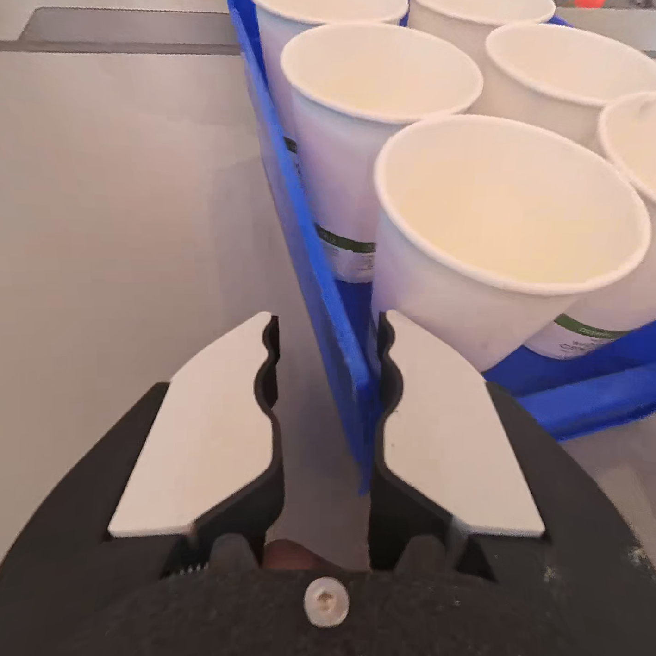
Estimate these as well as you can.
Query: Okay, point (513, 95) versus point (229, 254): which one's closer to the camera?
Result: Point (513, 95).
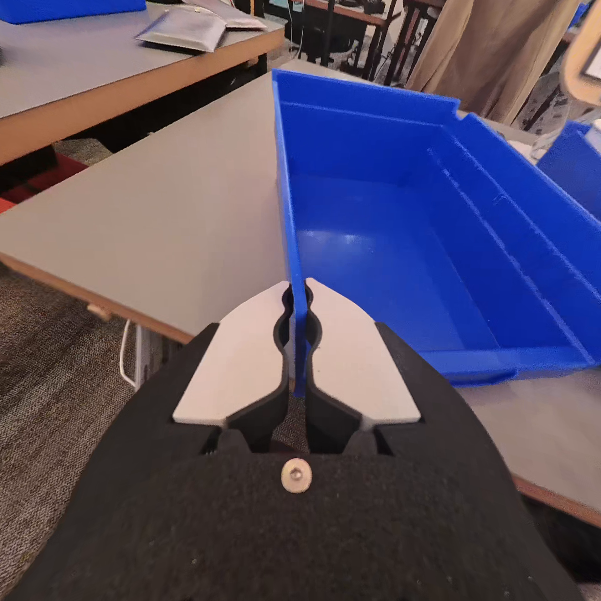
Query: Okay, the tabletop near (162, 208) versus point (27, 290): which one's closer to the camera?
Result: The tabletop near (162, 208).
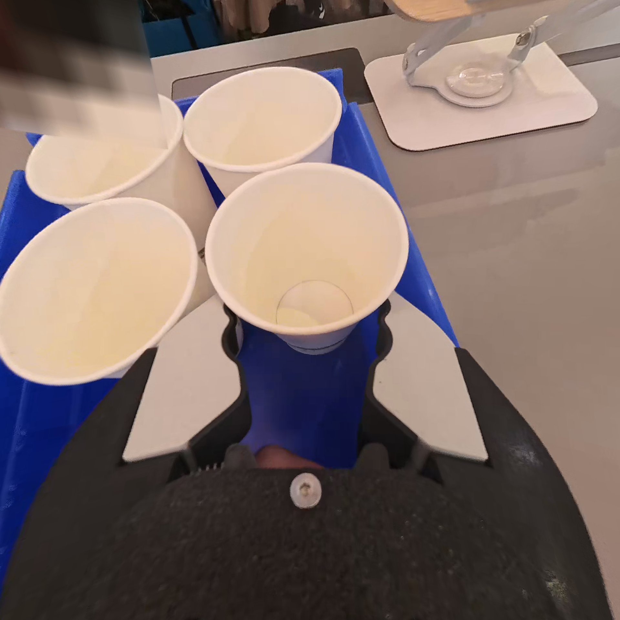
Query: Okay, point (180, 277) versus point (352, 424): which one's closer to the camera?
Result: Point (180, 277).
